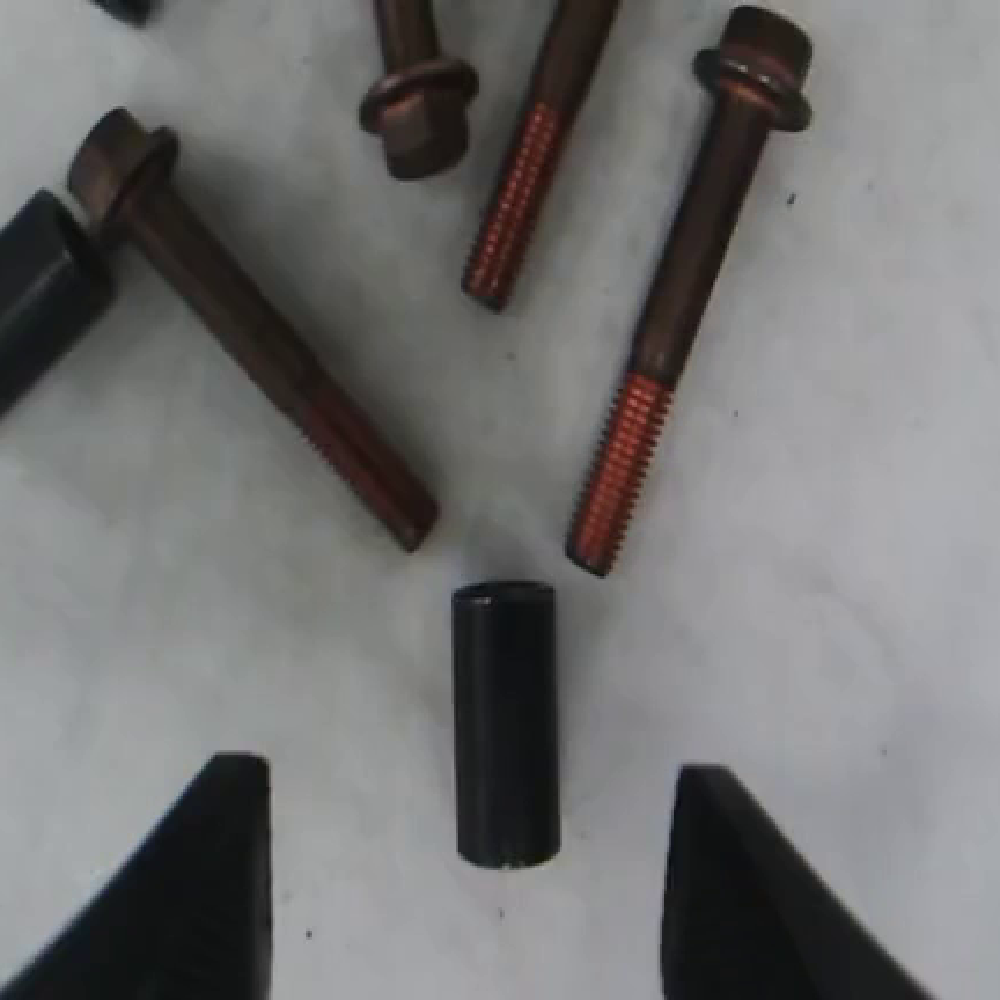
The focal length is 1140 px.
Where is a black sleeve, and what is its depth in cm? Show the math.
Location: (505, 725)
Endpoints: (503, 581), (508, 868)
Size in the image = √((508 - 503)² + (868 - 581)²) = 287 px
Actual size ≈ 4.2 cm
Distance from the camera = focal length · actual size / size in the image = 1140 · 4.2 / 287 = 16.7 cm
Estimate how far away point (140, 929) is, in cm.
8.0
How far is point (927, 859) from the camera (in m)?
0.179
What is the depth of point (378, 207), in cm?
16.8
